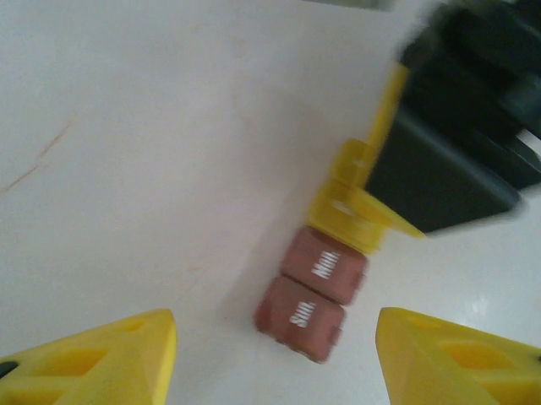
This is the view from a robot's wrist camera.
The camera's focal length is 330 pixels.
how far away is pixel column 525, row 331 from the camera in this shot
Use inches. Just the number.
7.4

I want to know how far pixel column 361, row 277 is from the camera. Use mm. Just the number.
165

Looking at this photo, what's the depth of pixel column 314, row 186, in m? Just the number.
0.203

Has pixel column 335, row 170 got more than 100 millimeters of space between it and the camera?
Yes.

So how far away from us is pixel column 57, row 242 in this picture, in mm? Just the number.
178

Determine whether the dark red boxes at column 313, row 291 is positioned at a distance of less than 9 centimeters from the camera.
No.

